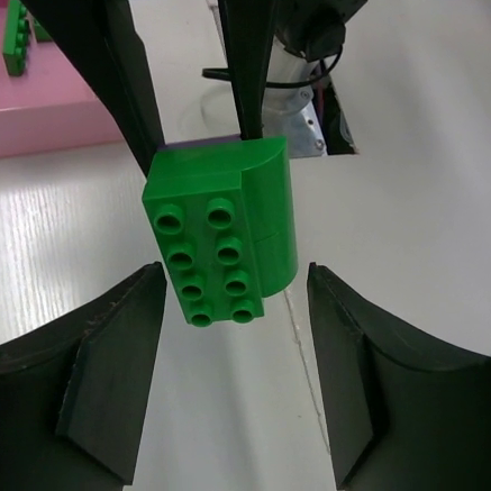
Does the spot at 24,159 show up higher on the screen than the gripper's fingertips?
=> yes
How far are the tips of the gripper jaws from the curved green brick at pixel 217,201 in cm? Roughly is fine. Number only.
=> 3
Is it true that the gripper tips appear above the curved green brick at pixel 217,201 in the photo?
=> no
